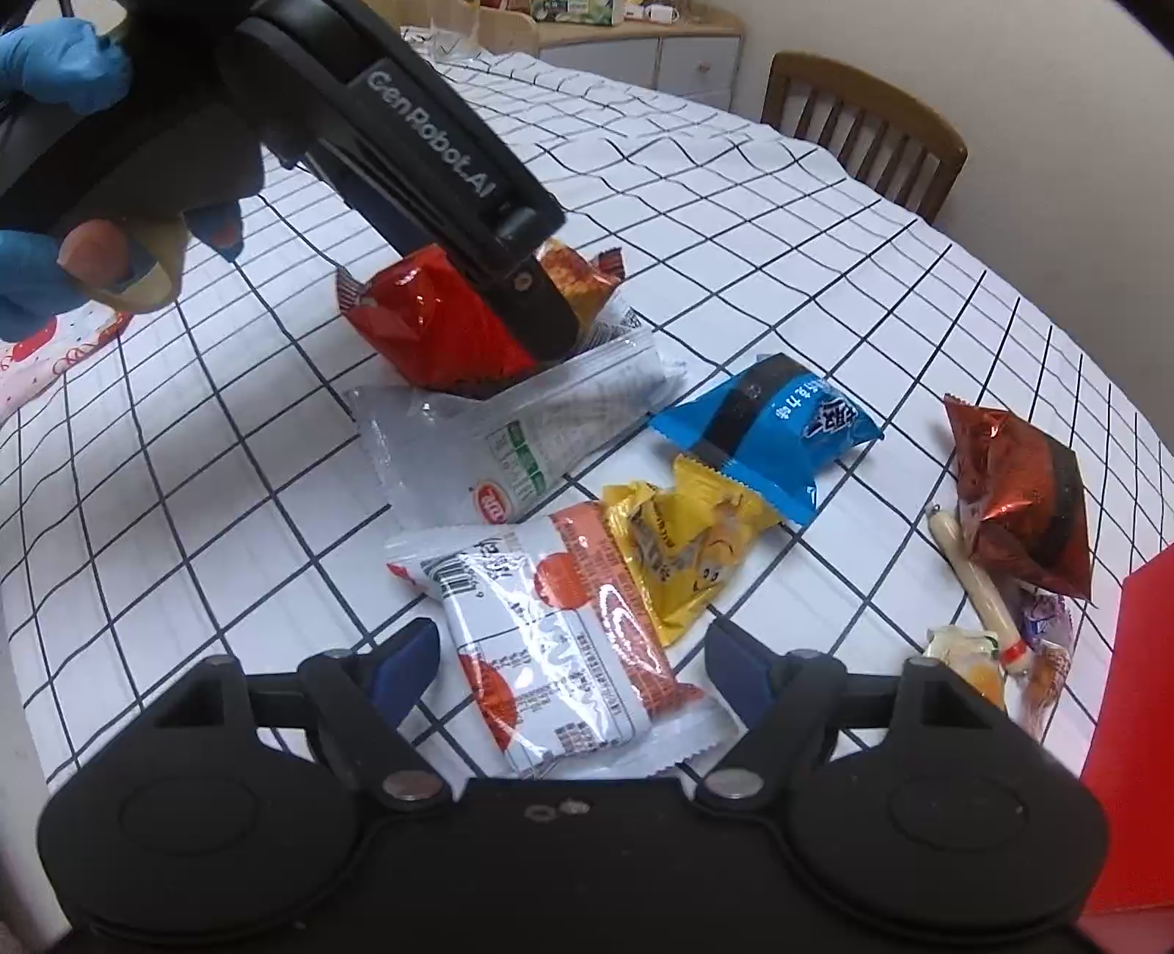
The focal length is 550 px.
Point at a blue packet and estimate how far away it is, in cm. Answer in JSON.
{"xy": [771, 434], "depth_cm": 18.1}
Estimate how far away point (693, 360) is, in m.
0.246
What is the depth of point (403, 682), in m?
0.114
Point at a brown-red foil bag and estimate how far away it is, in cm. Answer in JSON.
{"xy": [1020, 500], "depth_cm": 15.8}
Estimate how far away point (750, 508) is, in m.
0.177
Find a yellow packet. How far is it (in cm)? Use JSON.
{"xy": [682, 543], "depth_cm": 16.1}
